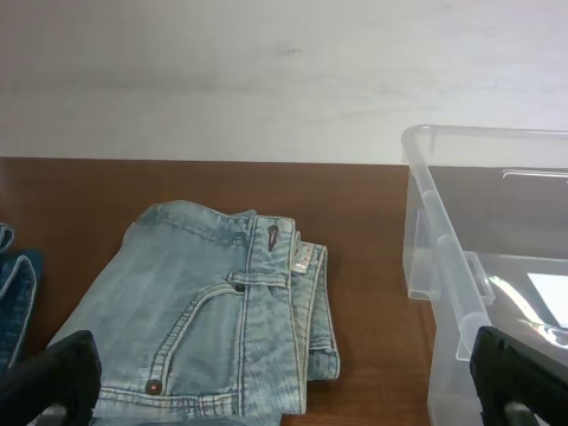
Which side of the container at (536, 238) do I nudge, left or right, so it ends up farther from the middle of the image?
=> left
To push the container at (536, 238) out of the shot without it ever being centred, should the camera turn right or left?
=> left
